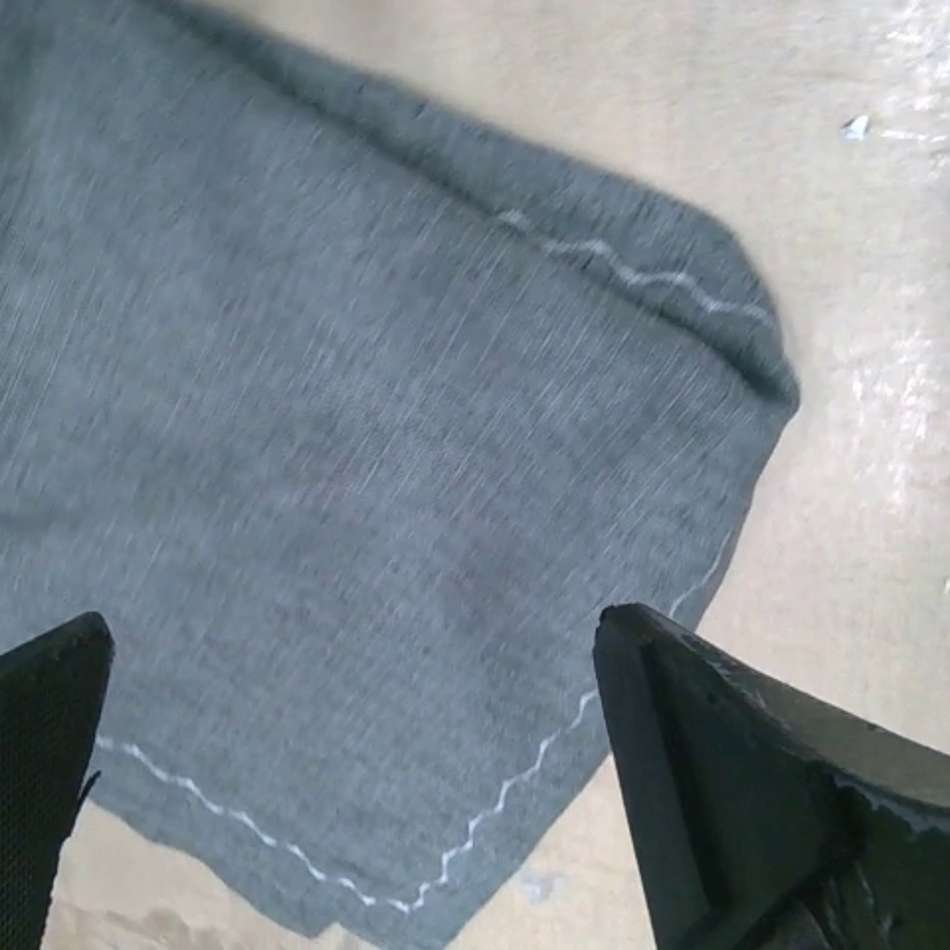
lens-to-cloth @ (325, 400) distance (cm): 23.5
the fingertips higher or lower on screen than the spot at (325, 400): lower
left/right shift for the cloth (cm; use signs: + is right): -1.6
